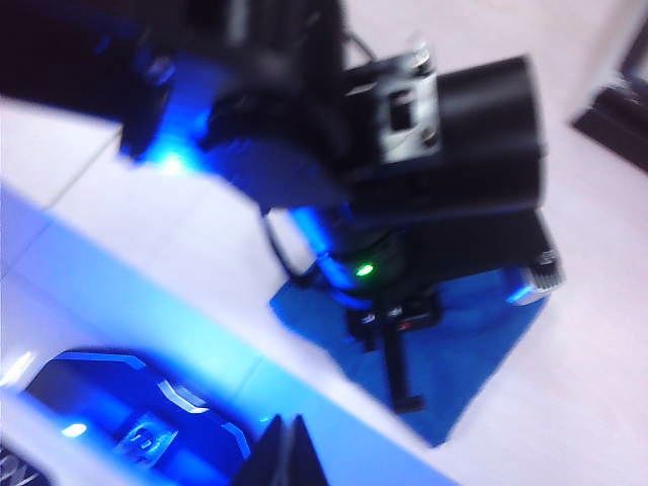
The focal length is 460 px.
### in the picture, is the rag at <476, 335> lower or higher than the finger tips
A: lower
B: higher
B: higher

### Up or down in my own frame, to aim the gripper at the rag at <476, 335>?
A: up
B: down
B: down

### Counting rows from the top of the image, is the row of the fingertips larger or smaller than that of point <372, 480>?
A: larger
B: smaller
B: smaller

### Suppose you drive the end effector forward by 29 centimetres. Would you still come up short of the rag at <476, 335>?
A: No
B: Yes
A: No

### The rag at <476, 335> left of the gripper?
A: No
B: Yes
A: No

